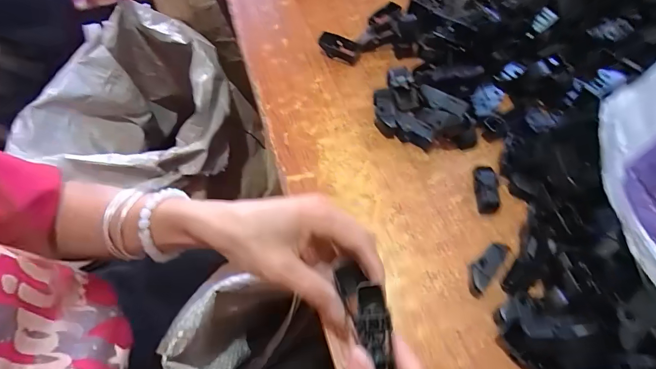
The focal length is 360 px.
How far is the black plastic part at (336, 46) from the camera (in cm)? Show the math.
Opposite edges: (317, 40), (360, 54)
Actual size ≈ 5.3 cm
Size in the image = √((360 - 317)² + (54 - 40)²) = 45 px
Distance from the camera = focal length × actual size / size in the image = 360 × 5.3 / 45 = 42.4 cm
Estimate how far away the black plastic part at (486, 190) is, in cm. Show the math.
Opposite edges: (484, 166), (488, 214)
Actual size ≈ 4.5 cm
Size in the image = √((488 - 484)² + (214 - 166)²) = 48 px
Distance from the camera = focal length × actual size / size in the image = 360 × 4.5 / 48 = 33.8 cm
